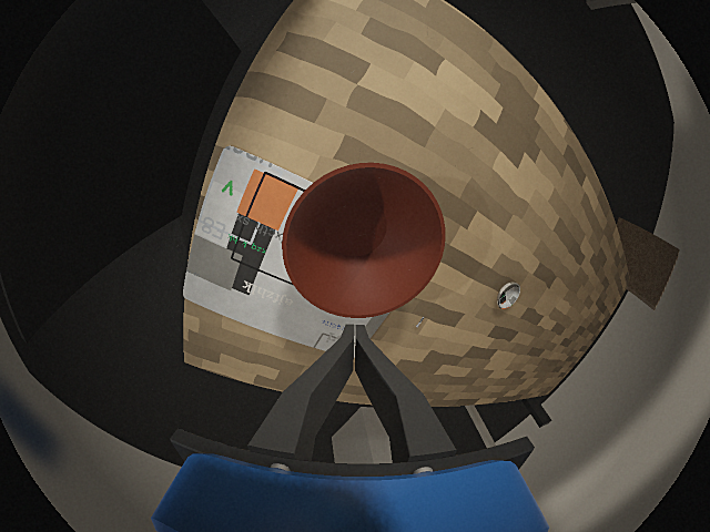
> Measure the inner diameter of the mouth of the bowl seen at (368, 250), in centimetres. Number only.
14.1
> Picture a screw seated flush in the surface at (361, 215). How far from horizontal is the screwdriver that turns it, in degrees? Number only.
90
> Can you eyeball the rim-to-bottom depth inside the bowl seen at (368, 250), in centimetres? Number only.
6.5
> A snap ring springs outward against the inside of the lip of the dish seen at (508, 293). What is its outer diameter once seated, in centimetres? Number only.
4.9
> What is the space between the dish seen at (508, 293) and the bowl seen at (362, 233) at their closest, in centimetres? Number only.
20.3
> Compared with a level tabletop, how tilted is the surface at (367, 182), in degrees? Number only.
59
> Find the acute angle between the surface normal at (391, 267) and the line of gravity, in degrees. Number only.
58
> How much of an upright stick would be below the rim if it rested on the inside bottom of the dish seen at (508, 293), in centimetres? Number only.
1.0
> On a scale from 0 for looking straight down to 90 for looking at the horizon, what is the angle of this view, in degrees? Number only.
28
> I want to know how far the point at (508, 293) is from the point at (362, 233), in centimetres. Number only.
29.2
